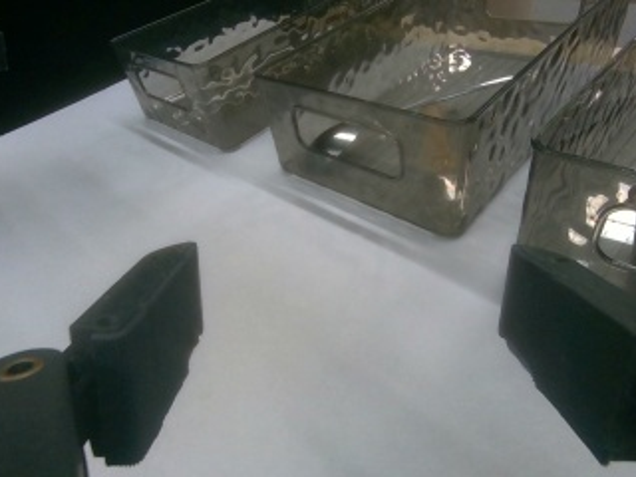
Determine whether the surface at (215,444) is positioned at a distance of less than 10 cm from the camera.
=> No
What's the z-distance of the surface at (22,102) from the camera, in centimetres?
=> The surface at (22,102) sits about 66.6 cm away.
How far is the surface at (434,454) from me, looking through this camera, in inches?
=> The camera is 6.7 in from the surface at (434,454).
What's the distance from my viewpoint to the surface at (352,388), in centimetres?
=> Around 19.6 cm.
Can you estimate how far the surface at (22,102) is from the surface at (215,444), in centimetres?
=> I get 70.5 cm.
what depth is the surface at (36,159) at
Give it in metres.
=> Estimated at 0.411 m.
